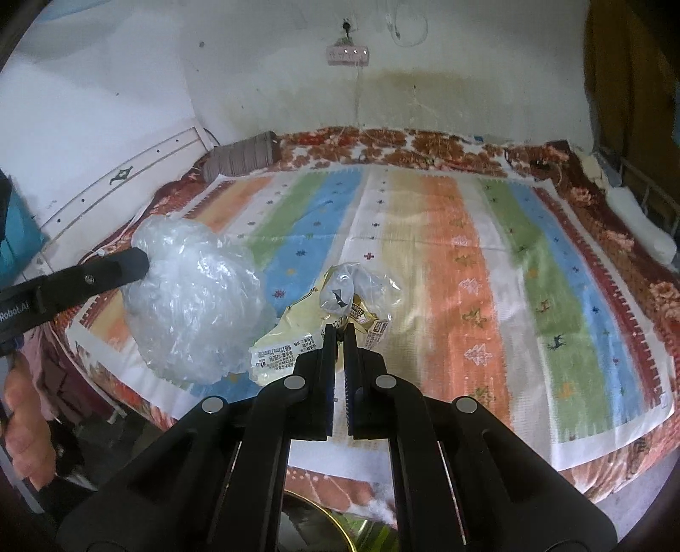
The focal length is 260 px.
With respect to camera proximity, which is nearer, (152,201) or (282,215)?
(282,215)

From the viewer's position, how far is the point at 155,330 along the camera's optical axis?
0.115 m

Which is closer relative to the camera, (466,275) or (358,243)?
(466,275)

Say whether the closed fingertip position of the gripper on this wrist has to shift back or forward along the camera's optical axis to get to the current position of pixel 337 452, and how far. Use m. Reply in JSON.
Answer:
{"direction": "forward", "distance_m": 0.111}

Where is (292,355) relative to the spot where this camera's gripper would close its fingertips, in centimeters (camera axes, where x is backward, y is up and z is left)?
(-0.2, -0.9, 2.5)

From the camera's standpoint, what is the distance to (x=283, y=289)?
0.465 m

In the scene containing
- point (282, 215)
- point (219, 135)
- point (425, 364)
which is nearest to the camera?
point (425, 364)

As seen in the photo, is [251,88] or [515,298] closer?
[515,298]

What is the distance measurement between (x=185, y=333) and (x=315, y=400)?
83mm

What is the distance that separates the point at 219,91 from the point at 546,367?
66.63 inches

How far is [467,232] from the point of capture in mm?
529

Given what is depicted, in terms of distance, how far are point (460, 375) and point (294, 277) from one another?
1.099ft

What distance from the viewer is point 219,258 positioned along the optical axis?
0.134 m

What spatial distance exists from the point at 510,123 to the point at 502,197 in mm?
524

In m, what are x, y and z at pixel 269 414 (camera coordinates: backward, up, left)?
(-0.062, -0.040, 0.018)

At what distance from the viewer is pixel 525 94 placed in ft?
2.309

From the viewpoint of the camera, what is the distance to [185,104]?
1122mm

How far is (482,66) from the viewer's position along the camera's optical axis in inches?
27.83

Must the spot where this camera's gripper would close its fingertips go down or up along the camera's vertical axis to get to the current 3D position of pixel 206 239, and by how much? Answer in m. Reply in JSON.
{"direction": "up", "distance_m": 0.053}

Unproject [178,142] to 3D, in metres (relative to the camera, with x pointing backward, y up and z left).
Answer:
(-1.127, 0.699, 0.875)

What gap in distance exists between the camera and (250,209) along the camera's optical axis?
0.747 meters

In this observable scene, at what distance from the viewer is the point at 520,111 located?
763 millimetres

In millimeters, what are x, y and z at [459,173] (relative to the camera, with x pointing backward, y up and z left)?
(-795, 333, -424)

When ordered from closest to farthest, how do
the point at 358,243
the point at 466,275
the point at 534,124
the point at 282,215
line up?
the point at 466,275
the point at 358,243
the point at 282,215
the point at 534,124

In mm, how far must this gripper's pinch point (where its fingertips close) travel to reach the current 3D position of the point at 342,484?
220

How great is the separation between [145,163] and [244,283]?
4.357 ft

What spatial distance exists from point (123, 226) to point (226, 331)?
108.1cm
